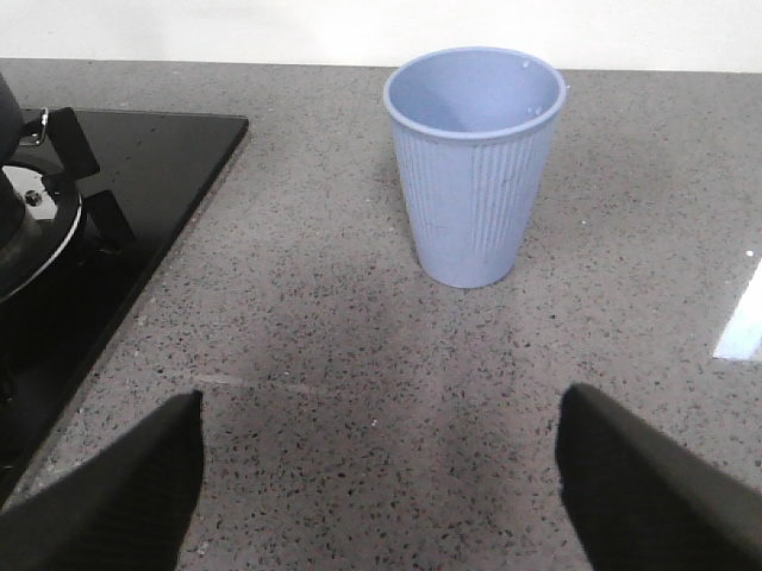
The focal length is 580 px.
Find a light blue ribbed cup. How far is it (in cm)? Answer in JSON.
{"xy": [472, 110], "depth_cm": 31.6}
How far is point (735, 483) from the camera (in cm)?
7.9
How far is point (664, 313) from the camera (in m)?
0.31
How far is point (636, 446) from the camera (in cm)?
8.7
